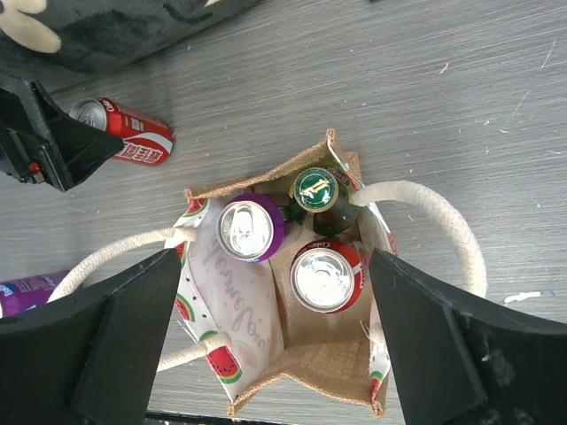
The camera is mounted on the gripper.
The straight-line distance between the burlap near (x=325, y=356) and the bag near (x=246, y=322) is 8 centimetres.
The purple can near (x=251, y=225) is roughly 6 centimetres across.
Between the green bottle and the burlap, the more distant from the lens is the burlap.
The estimated distance from the green bottle near (x=322, y=207) to the purple can near (x=251, y=225) is 11 centimetres.
